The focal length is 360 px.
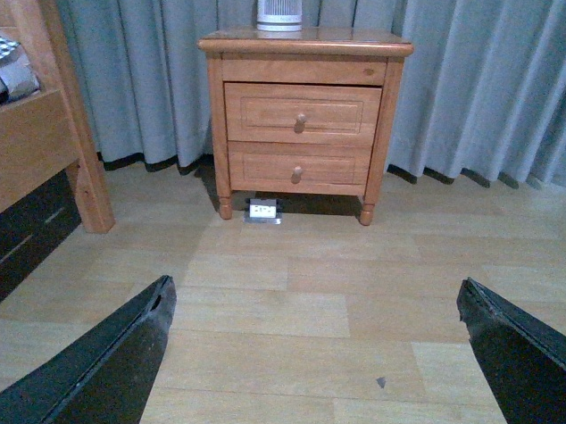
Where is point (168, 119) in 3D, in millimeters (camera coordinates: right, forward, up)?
(-382, 1188, 309)

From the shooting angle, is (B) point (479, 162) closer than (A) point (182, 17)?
No

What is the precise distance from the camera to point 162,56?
3.502 ft

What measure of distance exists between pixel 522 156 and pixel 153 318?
4.211 feet

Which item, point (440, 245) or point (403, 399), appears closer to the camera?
point (403, 399)

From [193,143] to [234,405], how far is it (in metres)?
0.84

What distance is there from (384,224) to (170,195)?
70.2 cm

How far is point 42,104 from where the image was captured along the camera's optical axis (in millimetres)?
726

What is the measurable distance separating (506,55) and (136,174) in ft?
4.14

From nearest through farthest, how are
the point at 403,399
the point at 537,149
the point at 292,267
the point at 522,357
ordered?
1. the point at 522,357
2. the point at 403,399
3. the point at 292,267
4. the point at 537,149

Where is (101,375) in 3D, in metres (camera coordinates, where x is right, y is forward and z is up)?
(-0.035, 0.068, -0.031)

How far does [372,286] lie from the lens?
84.3 cm

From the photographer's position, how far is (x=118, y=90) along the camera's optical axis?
115.5cm

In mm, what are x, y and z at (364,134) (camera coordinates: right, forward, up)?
(201, 879, 191)

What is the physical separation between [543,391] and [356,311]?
0.73 metres

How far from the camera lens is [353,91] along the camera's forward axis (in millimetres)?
833

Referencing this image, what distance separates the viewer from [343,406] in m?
0.59

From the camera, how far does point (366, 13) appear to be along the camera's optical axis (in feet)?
3.08

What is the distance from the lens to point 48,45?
28.43 inches

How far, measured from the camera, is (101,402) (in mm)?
68

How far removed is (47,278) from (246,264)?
0.48m

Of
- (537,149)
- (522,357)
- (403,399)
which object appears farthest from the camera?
(537,149)

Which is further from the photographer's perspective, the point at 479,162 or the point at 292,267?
the point at 479,162
